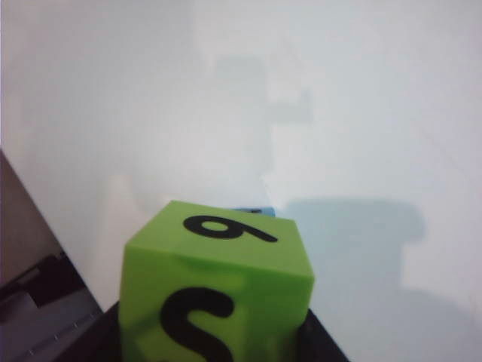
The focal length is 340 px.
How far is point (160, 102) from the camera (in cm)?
23.3
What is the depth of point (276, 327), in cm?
9.7
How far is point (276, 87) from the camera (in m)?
0.23
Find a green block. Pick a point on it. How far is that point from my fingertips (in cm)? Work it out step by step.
Where the fingertips would meet: pixel (213, 313), depth ≈ 9.6 cm
Green block: pixel (216, 286), depth ≈ 9.5 cm
Ahead = object depth − fingertip depth = 9.5 − 9.6 = -0.1 cm
Right of the fingertips ≈ 0.1 cm
Down from the fingertips ≈ -0.7 cm
Distance = √(ahead² + right² + down²) = √((-0.1)² + 0.1² + (-0.7)²) = 0.7 cm
